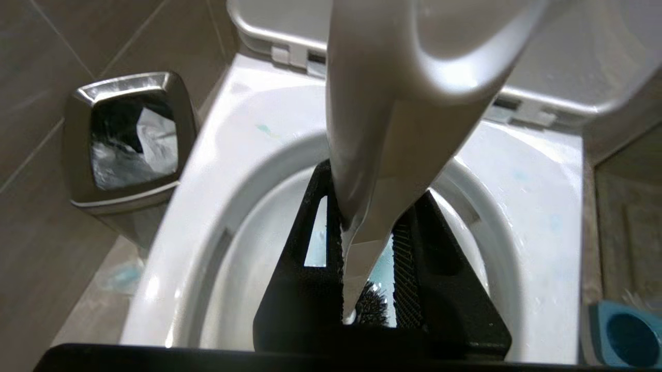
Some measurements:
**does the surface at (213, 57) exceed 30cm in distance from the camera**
Yes

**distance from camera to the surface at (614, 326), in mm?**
Roughly 532mm

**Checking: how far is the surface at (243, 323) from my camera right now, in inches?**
Roughly 14in

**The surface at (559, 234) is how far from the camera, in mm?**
Roughly 319mm

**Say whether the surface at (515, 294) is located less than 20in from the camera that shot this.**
Yes

